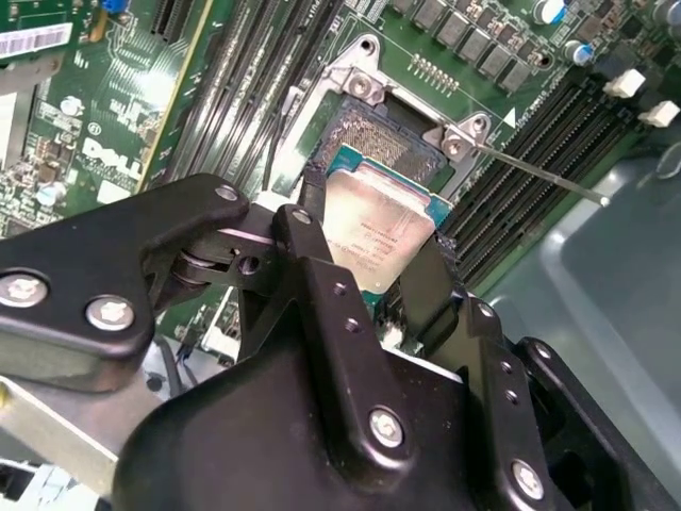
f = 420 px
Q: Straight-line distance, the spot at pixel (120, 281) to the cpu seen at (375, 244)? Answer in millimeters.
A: 97 millimeters.
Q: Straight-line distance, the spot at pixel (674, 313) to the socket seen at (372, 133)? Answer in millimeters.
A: 126 millimeters.
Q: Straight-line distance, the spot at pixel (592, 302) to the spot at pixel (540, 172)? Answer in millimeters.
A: 68 millimeters.
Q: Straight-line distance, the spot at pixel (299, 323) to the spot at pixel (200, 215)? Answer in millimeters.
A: 33 millimeters.
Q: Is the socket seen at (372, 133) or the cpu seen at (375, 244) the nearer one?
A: The cpu.
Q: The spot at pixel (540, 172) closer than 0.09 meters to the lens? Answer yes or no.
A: No.
